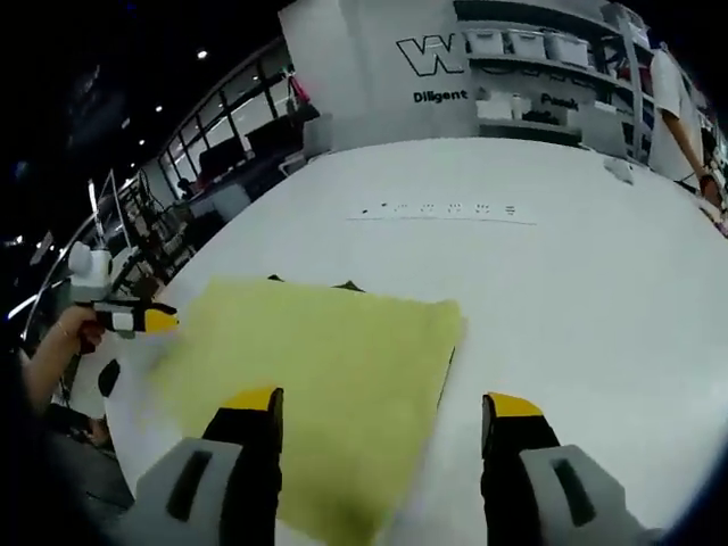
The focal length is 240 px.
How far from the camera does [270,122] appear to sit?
100.22 inches

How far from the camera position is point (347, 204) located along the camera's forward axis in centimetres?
43.4

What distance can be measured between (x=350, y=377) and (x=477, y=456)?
0.361 feet

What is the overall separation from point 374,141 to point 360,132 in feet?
0.617

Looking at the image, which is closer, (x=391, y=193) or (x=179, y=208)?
(x=391, y=193)

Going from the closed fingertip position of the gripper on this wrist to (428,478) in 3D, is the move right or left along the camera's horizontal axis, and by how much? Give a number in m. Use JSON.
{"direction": "right", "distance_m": 0.021}

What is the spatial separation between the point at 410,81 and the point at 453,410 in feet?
8.632

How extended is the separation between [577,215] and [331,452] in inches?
16.50

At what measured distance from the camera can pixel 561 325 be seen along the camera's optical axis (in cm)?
15.9

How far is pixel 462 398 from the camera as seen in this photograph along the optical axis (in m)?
0.146

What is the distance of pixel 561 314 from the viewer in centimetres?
16.6

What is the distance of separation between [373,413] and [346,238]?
0.817ft

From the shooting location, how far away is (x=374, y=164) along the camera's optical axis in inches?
24.03

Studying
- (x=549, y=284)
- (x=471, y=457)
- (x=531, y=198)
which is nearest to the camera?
(x=471, y=457)

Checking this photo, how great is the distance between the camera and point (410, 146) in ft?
2.340

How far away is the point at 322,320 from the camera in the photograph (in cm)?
22.7

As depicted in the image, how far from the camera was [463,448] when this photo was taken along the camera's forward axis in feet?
0.395

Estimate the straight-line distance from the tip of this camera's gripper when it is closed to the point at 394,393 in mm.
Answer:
34

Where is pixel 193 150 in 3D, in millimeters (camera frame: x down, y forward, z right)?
(-2808, 3338, -3835)

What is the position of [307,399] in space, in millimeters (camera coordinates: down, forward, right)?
(91, 168, -54)

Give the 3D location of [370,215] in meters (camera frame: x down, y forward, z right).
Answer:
(-0.110, 0.372, -0.011)

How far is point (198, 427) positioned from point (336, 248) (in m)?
0.282

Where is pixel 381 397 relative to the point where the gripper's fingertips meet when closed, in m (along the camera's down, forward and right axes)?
(0.024, 0.028, -0.008)

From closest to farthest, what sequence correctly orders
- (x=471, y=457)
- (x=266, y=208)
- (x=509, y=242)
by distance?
(x=471, y=457) → (x=509, y=242) → (x=266, y=208)

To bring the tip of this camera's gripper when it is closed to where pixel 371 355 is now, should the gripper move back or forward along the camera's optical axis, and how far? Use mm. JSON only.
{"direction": "forward", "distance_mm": 56}

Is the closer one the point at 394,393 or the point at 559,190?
the point at 394,393

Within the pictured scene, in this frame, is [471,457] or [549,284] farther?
[549,284]
